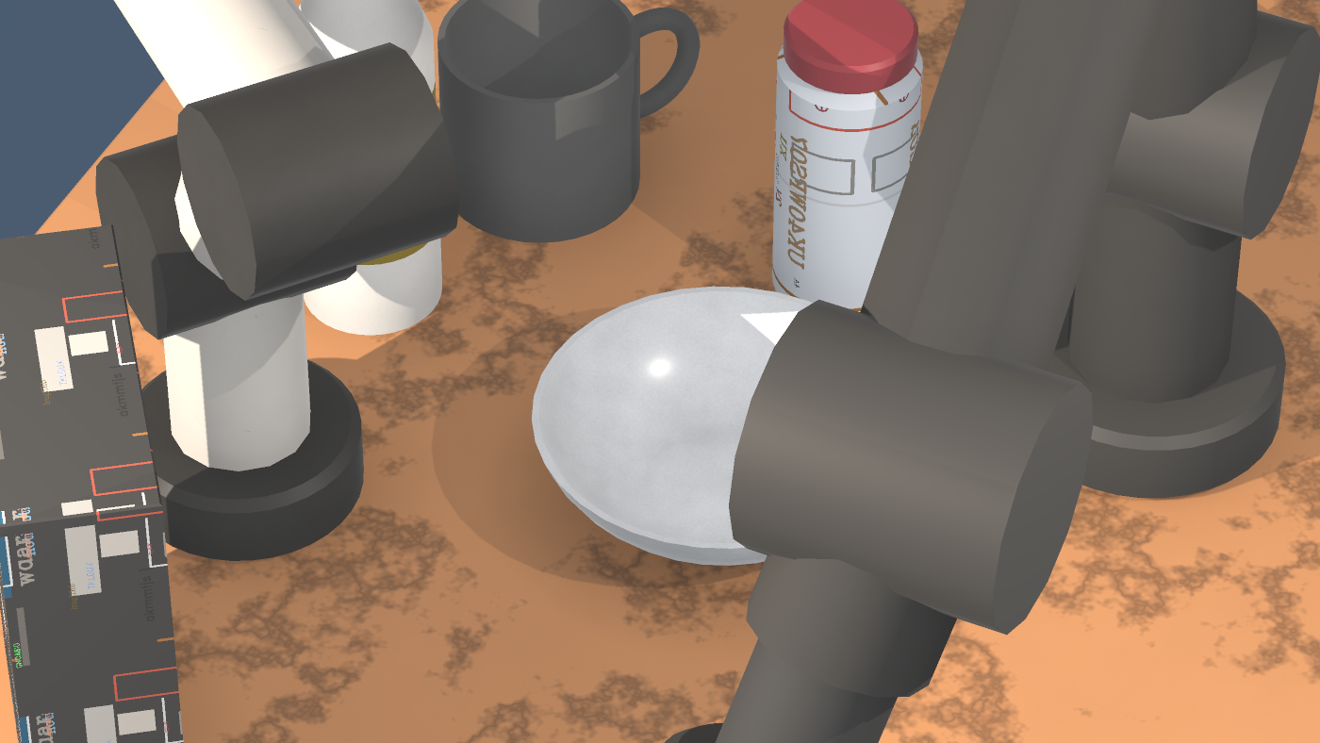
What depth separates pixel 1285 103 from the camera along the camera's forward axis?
2.030m

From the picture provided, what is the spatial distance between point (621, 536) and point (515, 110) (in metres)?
0.222

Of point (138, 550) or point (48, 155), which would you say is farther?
point (48, 155)

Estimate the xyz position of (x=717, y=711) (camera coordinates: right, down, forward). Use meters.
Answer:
(0.022, 0.134, 2.043)

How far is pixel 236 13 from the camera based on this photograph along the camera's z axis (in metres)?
1.939

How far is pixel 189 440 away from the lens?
2.092m

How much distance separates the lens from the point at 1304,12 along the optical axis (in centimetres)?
236.3

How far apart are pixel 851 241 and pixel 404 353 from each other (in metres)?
0.196

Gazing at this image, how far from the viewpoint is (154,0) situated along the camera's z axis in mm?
1972

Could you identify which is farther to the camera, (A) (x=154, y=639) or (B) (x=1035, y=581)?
(A) (x=154, y=639)

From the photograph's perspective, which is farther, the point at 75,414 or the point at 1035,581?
the point at 75,414

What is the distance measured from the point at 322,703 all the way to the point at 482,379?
19.6 centimetres

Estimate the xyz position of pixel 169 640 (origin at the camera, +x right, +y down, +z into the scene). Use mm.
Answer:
(-177, 97, 1871)

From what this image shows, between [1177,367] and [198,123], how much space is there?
0.453 m

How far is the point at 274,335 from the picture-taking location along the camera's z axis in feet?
6.729

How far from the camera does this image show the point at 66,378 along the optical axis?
6.141 feet

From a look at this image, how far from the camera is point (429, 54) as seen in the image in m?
2.125

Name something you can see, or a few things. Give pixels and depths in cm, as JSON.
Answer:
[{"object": "mug", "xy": [551, 109], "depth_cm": 219.6}]
